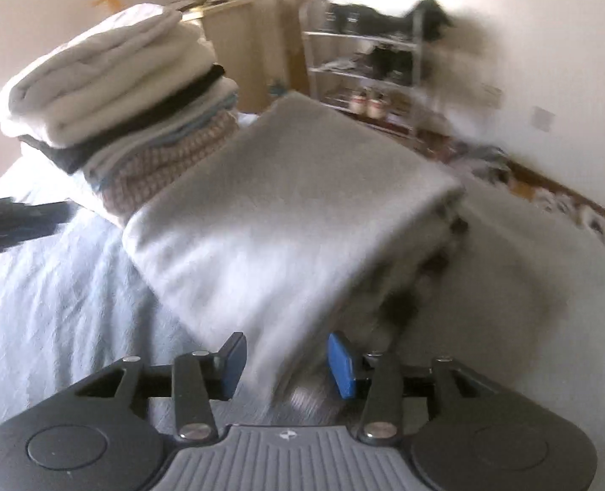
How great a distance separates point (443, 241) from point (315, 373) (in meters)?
0.133

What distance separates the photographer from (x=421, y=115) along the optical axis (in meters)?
1.135

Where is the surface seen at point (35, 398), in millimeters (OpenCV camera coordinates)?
(-241, 133, 185)

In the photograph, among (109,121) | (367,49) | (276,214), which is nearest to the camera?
(276,214)

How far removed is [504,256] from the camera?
0.763 feet

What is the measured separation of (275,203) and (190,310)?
0.274ft

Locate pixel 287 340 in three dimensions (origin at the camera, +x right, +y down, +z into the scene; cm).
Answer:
(-0.6, 4.0, 13.0)

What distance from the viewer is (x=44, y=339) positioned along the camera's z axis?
0.743 feet

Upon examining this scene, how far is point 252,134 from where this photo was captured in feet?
0.816

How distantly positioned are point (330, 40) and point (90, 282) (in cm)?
130.6

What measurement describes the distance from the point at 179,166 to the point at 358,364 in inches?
12.76

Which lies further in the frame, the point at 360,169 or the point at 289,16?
the point at 289,16

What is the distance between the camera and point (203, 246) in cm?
19.2

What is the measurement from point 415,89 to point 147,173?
3.171 feet

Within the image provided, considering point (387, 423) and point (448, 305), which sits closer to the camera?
point (387, 423)

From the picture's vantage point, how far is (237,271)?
0.543 feet

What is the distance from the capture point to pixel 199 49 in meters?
0.300

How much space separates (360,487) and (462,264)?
227 millimetres

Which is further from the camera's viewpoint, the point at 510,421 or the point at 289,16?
the point at 289,16

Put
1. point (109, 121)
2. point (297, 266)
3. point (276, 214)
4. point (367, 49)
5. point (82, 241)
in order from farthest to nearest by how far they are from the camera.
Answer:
1. point (367, 49)
2. point (82, 241)
3. point (109, 121)
4. point (276, 214)
5. point (297, 266)

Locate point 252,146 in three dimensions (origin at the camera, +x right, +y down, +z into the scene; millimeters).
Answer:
(-39, -79, 243)

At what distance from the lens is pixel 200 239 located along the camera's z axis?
0.644 ft

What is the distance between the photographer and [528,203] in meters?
0.282
